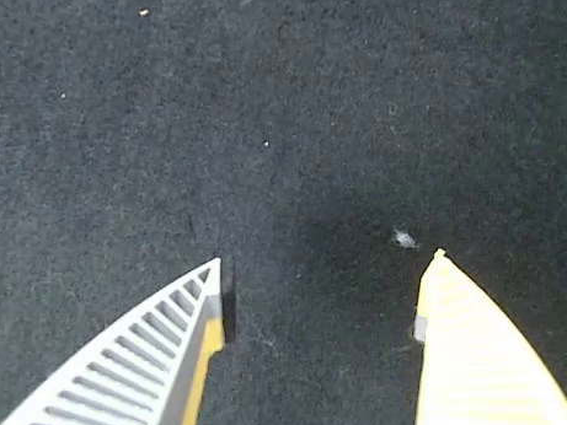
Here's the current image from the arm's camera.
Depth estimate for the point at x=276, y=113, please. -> Somewhere near 6.4 in.
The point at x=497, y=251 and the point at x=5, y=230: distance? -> Somewhere around 5.7 in.
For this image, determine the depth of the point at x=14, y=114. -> Looks like 6.3 in.
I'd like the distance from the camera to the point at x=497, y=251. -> 6.5 in or so.
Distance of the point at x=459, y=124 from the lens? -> Somewhere near 6.4 in.
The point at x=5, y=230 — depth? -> It's roughly 6.4 in from the lens.
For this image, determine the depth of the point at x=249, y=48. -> Estimated at 6.3 in.
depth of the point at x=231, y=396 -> Approximately 6.6 in.
